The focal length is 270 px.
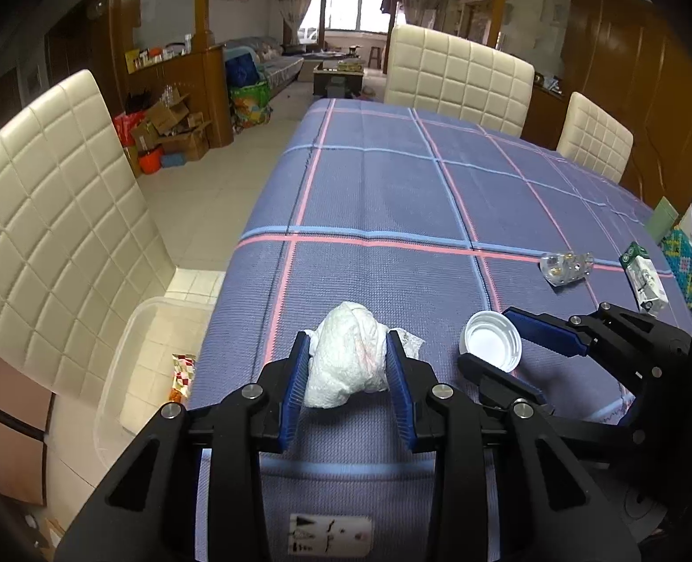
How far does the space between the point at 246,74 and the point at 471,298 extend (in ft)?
8.97

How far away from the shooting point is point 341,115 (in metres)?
0.40

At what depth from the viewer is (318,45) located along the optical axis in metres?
3.98

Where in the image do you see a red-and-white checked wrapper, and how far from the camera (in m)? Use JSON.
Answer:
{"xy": [182, 368], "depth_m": 0.390}

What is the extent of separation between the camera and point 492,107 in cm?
52.8

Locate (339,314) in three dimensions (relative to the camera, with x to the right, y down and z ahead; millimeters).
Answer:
(-3, 15, 120)

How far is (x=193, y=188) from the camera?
5.046 ft

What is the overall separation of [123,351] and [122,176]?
29.1 cm

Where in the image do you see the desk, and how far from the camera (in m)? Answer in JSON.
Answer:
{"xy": [392, 191], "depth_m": 0.265}

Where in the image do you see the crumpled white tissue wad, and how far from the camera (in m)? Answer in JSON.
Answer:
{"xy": [348, 359], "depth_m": 0.105}

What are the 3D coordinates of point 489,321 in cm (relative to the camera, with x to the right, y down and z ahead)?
(8.8, 2.5, 15.0)

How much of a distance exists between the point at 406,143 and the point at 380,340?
326 mm

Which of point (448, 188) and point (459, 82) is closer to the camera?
point (448, 188)

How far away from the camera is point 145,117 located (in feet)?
4.44

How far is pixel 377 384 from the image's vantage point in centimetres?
11.3

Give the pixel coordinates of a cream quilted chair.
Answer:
(60,236)

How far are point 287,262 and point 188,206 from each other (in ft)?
5.22

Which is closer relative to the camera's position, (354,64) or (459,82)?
(459,82)

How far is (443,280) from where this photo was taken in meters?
0.20

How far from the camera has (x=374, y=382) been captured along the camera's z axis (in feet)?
0.36

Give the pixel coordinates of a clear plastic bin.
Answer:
[127, 346]

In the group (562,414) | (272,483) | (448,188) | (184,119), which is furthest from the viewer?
(184,119)
